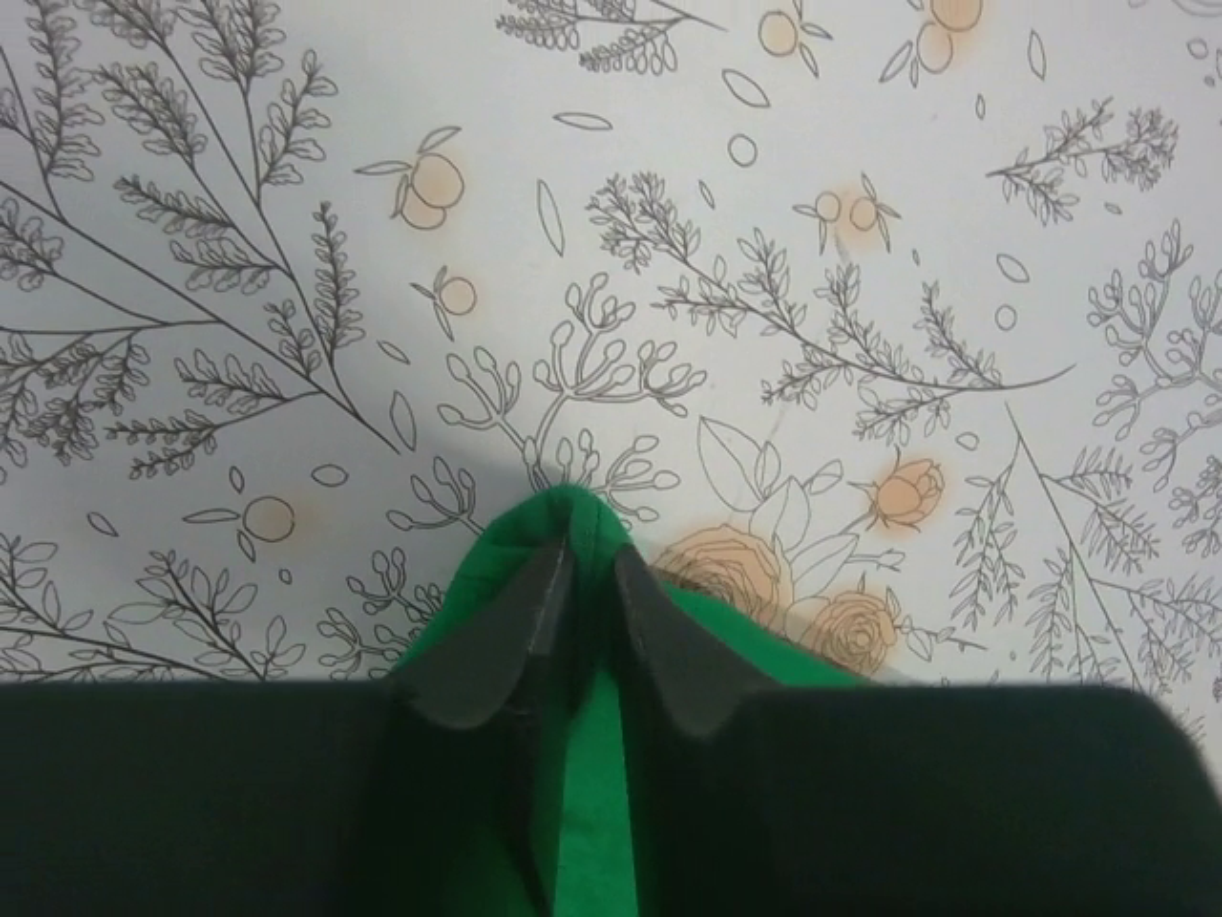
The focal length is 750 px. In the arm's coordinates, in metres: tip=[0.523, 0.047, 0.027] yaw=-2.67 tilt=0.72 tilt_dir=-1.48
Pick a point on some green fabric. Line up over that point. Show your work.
Green fabric: pixel (596, 887)
Where the gripper would land: (589, 556)
Offset right in the picture ~ 0.004 m
Offset up in the picture ~ -0.083 m
Picture right, in the arm's axes = (cos(yaw), sin(yaw)) = (cos(-2.67), sin(-2.67)) = (-0.891, -0.454)
Picture up, in the arm's axes = (-sin(yaw), cos(yaw)) = (0.454, -0.891)
Move = offset right * picture right + offset up * picture up = 0.004 * (-0.891, -0.454) + (-0.083) * (0.454, -0.891) = (-0.041, 0.072) m
Target = tip + move = (0.523, 0.047) + (-0.041, 0.072) = (0.482, 0.119) m
Length of the move = sqrt((-0.041)**2 + 0.072**2) = 0.083 m
Lined up before moving (within 0.02 m)? 0.083 >= 0.02, so no
